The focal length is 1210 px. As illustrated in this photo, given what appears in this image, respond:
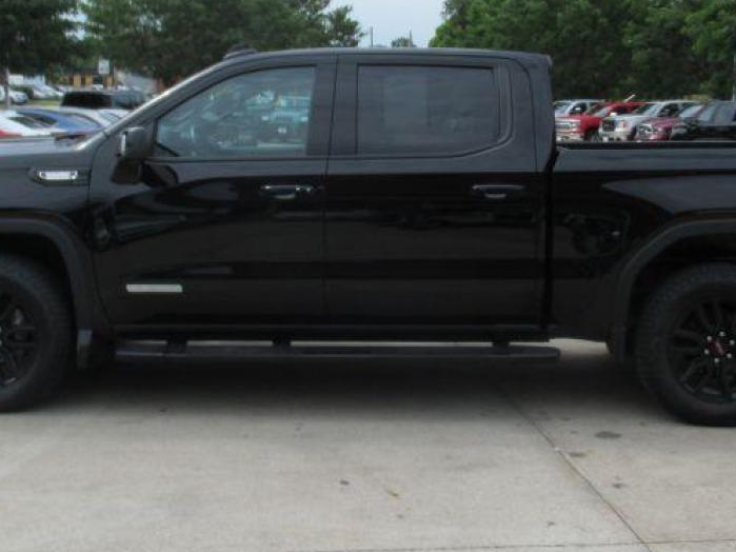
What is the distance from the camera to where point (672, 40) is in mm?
44697

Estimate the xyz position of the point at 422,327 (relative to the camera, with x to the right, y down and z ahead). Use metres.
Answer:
(0.29, 0.27, 6.36)

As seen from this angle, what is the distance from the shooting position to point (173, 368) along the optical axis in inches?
298

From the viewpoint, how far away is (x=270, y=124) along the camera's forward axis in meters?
6.31

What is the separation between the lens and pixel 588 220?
242 inches

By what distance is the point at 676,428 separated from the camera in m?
6.30

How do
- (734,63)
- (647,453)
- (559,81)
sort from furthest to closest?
(559,81), (734,63), (647,453)

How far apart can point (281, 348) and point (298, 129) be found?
3.74ft

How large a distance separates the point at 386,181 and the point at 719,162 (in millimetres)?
1699

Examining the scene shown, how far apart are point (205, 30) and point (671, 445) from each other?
5516cm

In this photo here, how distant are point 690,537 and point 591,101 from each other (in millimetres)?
41666

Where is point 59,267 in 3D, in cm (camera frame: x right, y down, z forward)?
(-163, -5, 648)

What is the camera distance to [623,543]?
4.69 meters

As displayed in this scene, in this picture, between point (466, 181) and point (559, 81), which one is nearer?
point (466, 181)

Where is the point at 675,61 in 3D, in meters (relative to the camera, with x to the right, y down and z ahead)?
(11.65, -8.11, 45.20)

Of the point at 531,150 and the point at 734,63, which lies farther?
the point at 734,63

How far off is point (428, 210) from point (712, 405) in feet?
5.85

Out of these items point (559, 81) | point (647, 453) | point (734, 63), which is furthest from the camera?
point (559, 81)

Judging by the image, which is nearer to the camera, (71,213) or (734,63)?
(71,213)

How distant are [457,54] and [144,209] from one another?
6.00ft

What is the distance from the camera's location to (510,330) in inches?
249

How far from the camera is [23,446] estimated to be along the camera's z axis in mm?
5944

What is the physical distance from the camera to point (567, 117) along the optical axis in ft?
131
